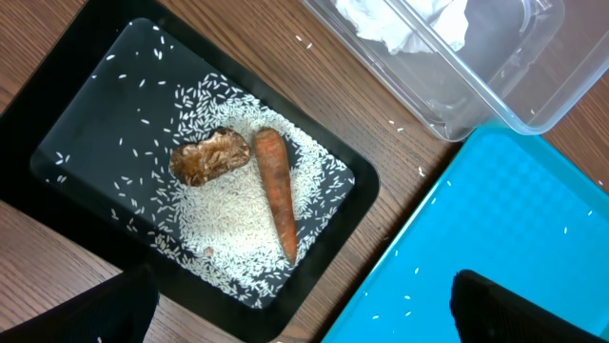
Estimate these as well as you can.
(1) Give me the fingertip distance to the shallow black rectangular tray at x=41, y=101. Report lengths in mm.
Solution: 263 millimetres
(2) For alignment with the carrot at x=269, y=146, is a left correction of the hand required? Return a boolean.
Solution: true
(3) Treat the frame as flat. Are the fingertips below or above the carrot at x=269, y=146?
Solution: below
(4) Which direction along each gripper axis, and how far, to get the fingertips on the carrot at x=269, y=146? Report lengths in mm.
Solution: 30 millimetres to the left, 23 millimetres down, 173 millimetres forward
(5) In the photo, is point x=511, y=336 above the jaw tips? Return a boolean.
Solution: false
